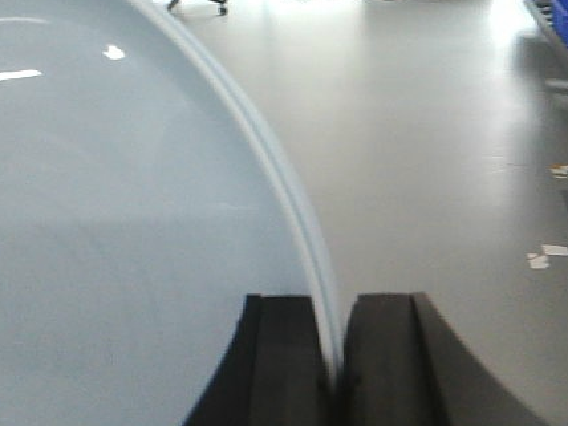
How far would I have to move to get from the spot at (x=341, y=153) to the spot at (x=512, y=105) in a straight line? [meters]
~0.84m
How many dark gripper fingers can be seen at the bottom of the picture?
Two dark fingers are visible at the bottom.
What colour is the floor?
The floor is grey.
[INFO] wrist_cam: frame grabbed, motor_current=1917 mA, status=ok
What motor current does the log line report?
1917 mA
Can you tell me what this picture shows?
A large, smooth, round-edged object fills the left side, held at its rim by dark gripper fingers above a plain grey floor.
